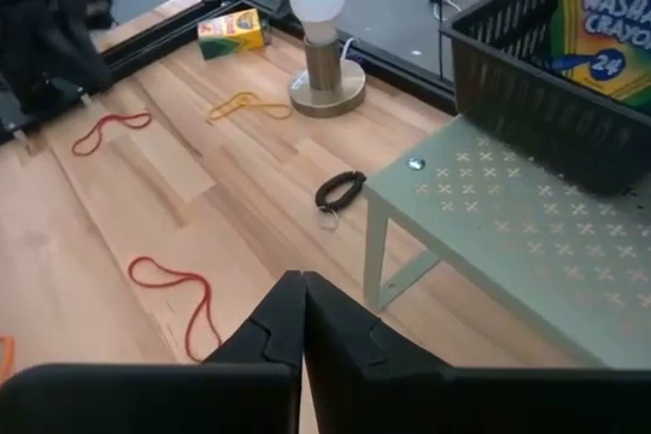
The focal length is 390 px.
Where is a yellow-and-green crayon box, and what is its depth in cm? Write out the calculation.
Location: (232, 34)
Endpoints: (198, 42), (266, 25)
Size in the image = √((266 − 198)² + (42 − 25)²) = 70 px
True size ≈ 10.7 cm
Distance = focal length × true size ÷ size in the image = 390 × 10.7 ÷ 70 = 59.6 cm
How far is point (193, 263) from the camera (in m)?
0.383
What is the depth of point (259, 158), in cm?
45.4
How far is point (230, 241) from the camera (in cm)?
39.0
